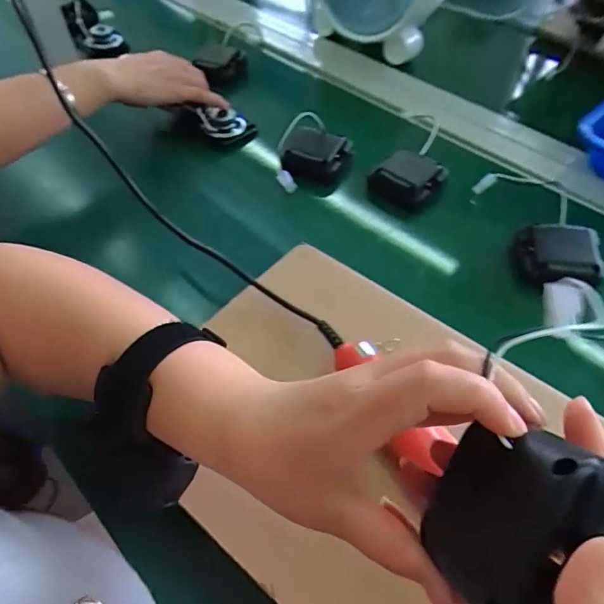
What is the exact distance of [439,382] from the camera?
166mm

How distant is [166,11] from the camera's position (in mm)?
924

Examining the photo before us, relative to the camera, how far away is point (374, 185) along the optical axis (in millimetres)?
534

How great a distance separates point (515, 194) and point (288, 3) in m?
0.855

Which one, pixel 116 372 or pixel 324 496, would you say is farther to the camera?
pixel 116 372

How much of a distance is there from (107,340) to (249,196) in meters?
0.288

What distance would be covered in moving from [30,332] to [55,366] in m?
0.024

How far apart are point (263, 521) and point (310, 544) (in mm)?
35

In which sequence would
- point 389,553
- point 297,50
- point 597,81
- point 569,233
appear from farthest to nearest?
1. point 297,50
2. point 597,81
3. point 569,233
4. point 389,553

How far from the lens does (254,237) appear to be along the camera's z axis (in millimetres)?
552

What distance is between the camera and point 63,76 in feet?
1.696

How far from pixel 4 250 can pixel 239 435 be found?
0.648ft

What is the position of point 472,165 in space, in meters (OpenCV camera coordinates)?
(0.206, -0.165, 0.566)

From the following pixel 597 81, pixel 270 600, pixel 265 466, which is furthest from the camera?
pixel 597 81

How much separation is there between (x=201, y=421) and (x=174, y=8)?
3.056 ft

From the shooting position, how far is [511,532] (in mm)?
156

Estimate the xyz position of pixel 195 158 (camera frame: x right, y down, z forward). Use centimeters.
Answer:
(-13.0, -17.6, 57.4)

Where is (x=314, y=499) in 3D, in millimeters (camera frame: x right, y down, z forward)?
(5, 84, 198)

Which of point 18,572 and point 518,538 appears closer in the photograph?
point 518,538

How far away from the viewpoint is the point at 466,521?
0.170 metres

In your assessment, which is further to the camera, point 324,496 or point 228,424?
point 228,424

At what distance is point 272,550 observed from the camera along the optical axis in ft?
0.979

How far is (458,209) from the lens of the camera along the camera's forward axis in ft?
1.938
